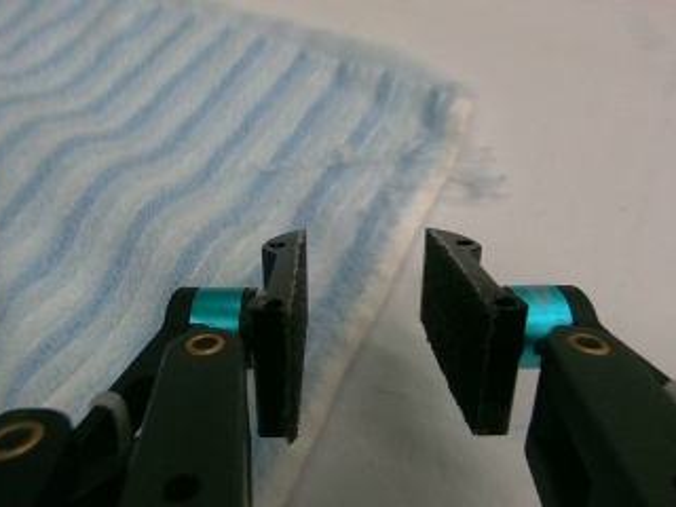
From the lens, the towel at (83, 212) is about 0.14 m away.
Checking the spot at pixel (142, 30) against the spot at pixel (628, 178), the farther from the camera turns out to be the spot at pixel (142, 30).
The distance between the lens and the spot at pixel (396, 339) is 0.12 m.
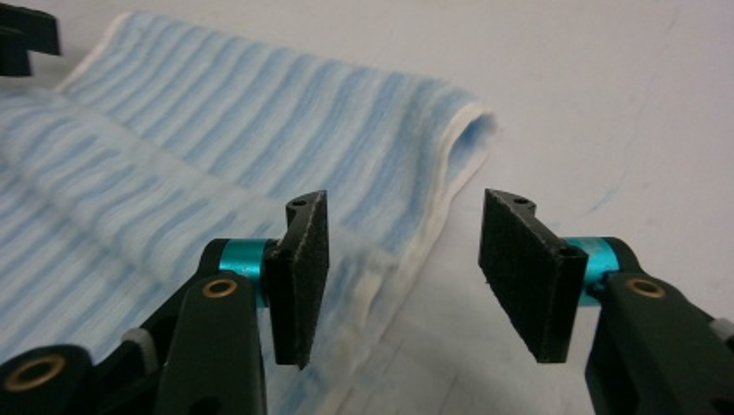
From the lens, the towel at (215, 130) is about 0.20 m away.
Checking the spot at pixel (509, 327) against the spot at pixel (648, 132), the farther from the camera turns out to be the spot at pixel (648, 132).
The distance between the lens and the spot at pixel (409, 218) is 0.15 m.
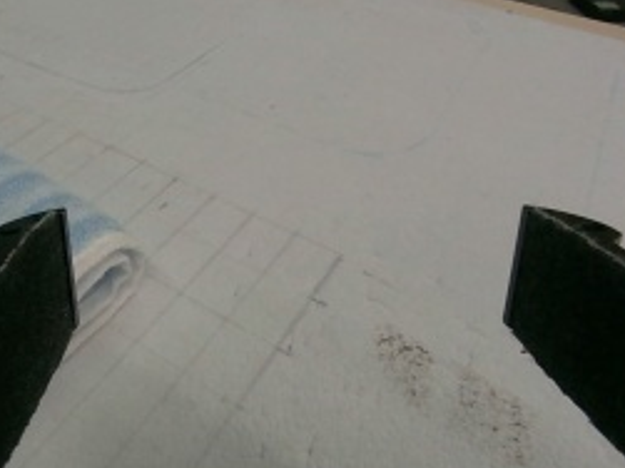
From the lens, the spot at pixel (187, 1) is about 0.35 m away.
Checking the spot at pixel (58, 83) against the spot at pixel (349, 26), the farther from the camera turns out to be the spot at pixel (349, 26).
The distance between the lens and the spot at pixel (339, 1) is 0.37 m.
